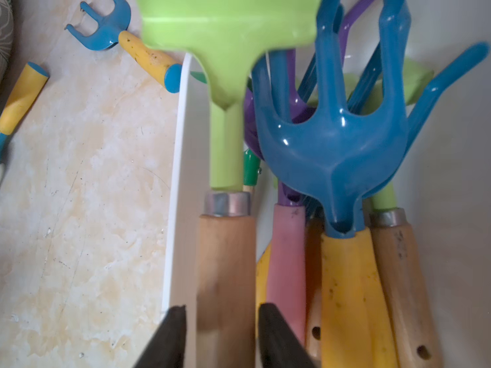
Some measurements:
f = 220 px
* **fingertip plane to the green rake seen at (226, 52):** 4 centimeters
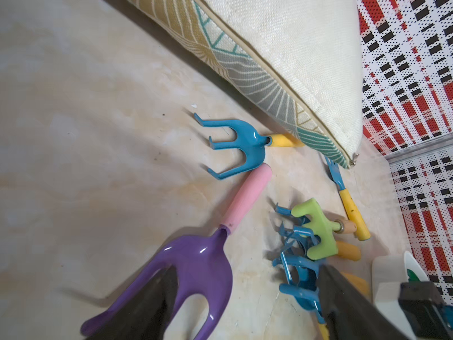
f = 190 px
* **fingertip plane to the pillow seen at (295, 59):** 14 centimeters
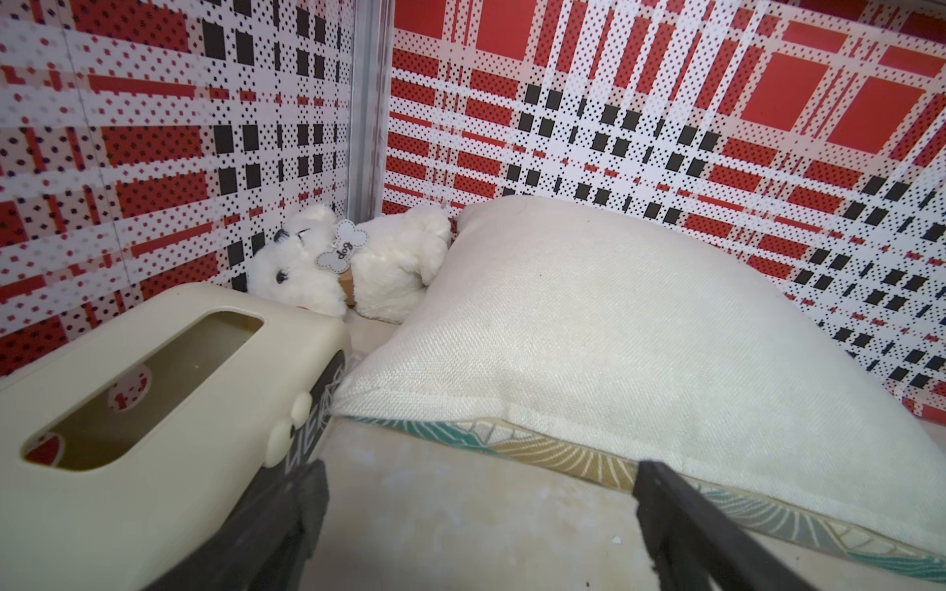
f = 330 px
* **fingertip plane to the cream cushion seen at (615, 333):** 11 centimeters
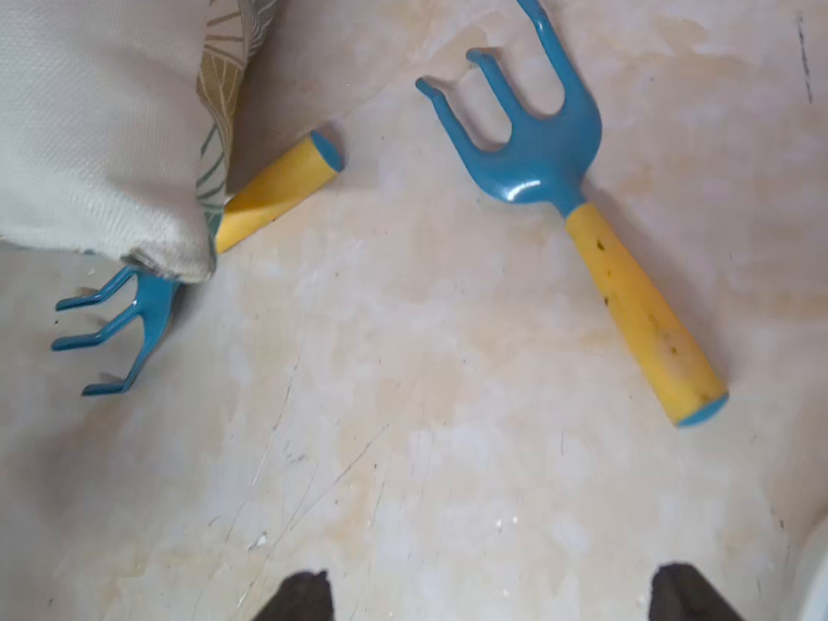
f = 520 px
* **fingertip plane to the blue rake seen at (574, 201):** 19 centimeters
